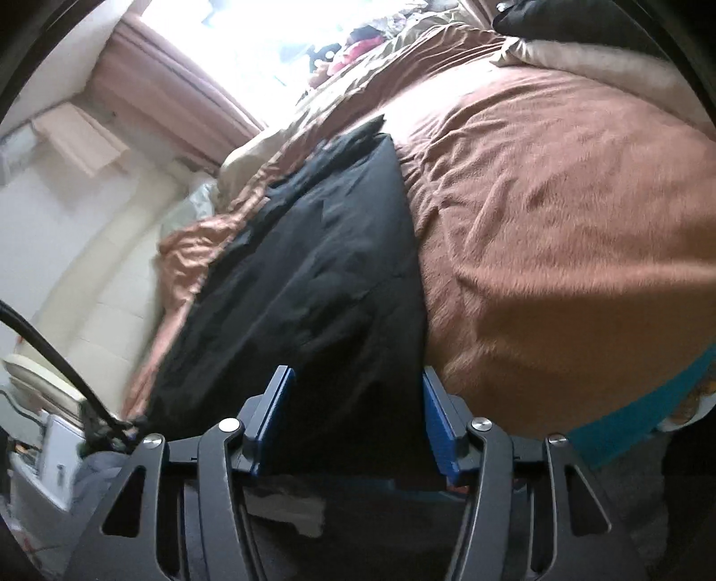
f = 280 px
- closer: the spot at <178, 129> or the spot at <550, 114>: spot at <550, 114>
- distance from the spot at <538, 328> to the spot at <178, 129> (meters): 2.18
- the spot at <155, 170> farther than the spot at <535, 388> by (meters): 1.36
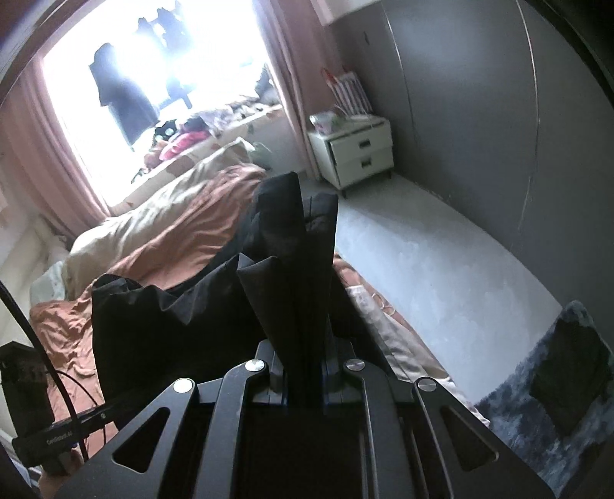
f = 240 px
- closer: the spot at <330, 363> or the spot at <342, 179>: spot at <330, 363>
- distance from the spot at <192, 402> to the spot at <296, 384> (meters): 0.04
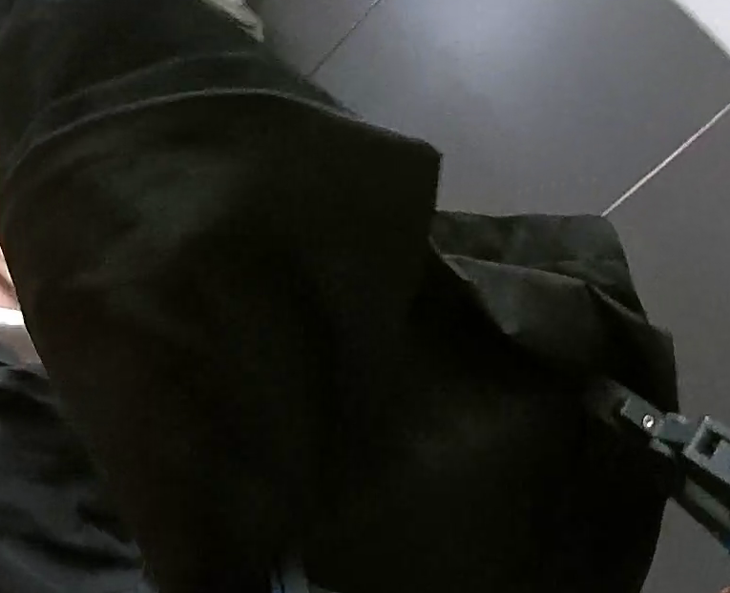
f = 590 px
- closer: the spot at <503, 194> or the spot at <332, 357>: spot at <332, 357>
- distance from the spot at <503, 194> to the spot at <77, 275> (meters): 1.13
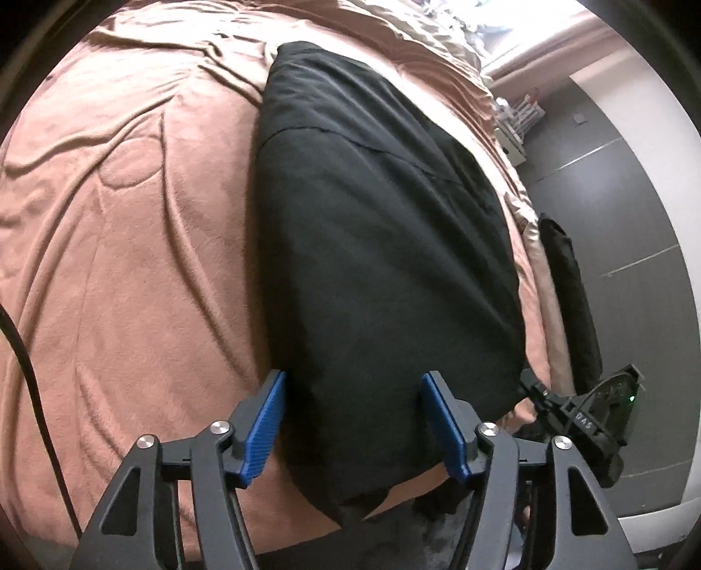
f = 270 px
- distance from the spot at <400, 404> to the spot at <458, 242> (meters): 0.11
